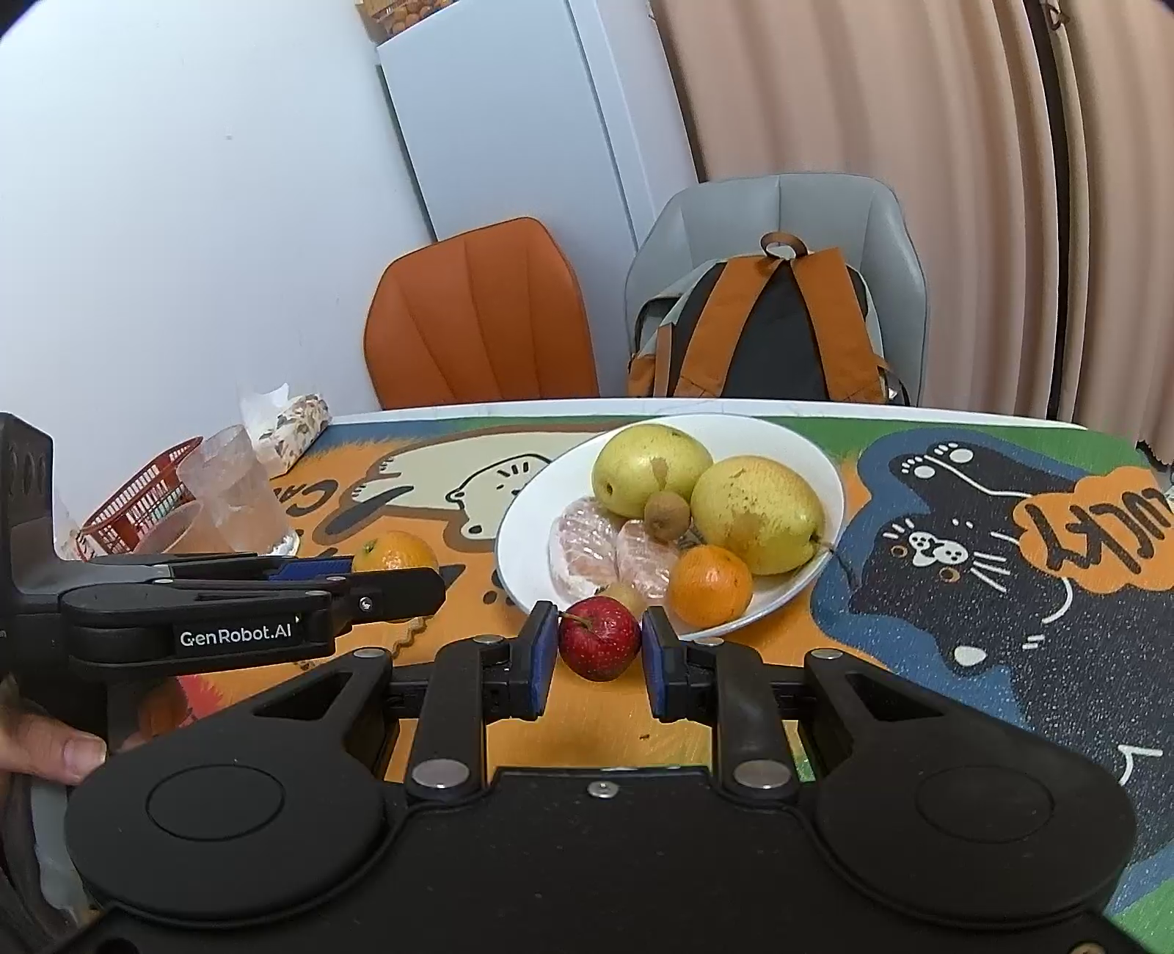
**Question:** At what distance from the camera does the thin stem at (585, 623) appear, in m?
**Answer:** About 0.136 m.

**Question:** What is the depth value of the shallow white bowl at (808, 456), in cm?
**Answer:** About 32.6 cm.

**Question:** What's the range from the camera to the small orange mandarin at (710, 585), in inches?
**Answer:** About 9.9 in.

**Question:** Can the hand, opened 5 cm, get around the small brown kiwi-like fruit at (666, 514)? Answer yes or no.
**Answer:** Yes.

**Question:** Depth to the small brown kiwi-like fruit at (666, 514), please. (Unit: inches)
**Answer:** About 12.1 in.

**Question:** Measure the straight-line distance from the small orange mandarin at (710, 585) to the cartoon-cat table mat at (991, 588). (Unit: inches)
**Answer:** About 6.6 in.

